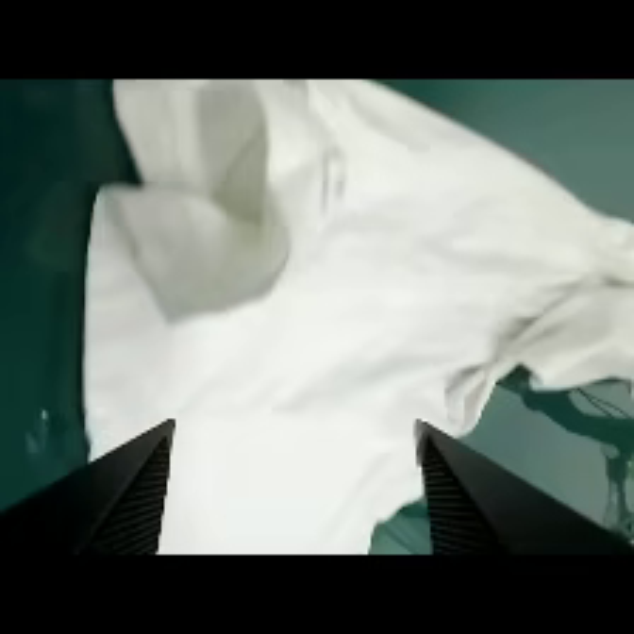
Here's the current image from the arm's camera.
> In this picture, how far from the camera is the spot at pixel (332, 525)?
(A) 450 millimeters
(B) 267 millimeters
(A) 450 millimeters
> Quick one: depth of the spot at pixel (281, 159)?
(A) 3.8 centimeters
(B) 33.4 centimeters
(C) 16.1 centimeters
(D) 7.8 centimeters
(B) 33.4 centimeters
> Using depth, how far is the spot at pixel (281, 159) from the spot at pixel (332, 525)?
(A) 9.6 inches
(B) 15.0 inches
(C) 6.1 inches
(A) 9.6 inches
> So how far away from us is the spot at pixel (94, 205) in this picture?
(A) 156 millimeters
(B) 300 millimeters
(B) 300 millimeters
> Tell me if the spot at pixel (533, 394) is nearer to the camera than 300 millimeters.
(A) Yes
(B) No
(B) No
